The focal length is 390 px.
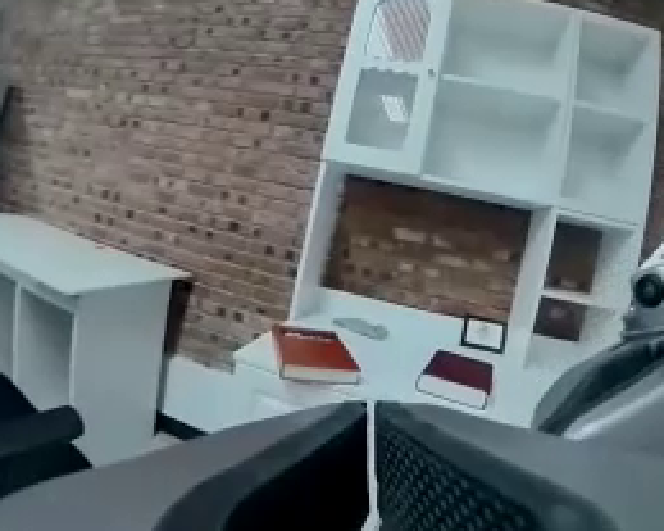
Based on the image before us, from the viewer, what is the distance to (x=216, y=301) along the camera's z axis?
162.3 centimetres

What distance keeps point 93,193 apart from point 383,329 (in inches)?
59.58

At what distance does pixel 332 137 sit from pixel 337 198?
32.4cm

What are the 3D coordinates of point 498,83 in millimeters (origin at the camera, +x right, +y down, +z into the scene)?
(504, -545, 1028)

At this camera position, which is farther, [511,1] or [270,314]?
[270,314]

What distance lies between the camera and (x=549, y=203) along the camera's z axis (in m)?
1.030

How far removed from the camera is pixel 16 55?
1837 mm

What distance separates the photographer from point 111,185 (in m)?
1.707

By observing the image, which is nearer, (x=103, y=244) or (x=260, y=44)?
(x=260, y=44)

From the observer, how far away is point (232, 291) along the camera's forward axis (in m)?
1.605

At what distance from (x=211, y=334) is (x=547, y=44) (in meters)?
1.751

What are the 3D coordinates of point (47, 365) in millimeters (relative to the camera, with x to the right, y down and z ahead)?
(-997, 374, 1218)

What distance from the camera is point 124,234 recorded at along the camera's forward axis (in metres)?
1.703

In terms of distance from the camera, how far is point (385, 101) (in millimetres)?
1109

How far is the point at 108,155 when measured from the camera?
170.2cm

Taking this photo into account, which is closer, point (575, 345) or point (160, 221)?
point (575, 345)

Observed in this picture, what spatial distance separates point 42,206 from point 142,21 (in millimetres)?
1098

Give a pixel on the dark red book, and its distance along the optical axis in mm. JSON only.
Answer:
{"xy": [457, 378], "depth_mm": 860}
